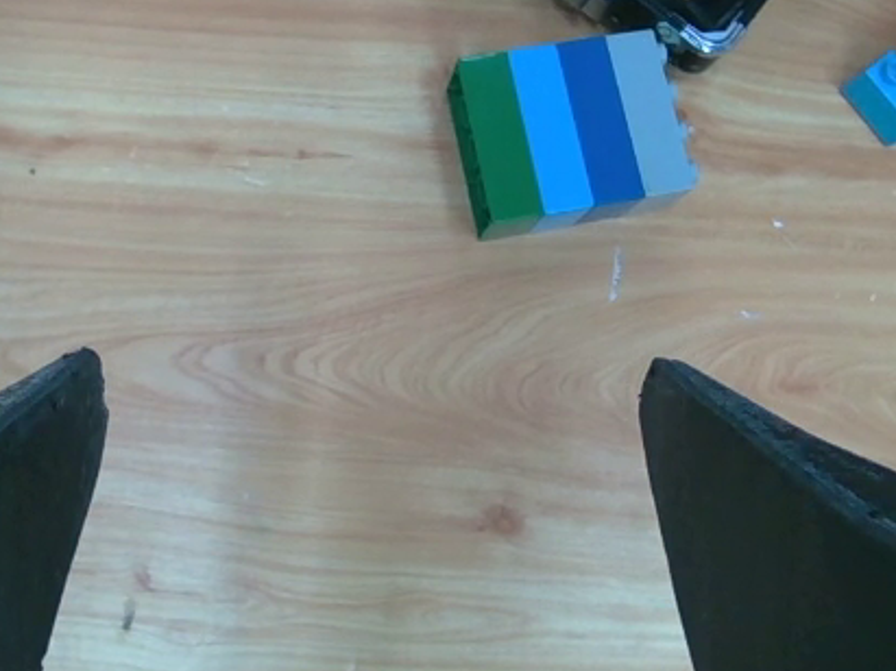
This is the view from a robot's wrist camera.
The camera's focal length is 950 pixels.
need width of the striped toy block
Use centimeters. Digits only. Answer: 8.1
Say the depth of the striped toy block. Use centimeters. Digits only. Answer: 34.6
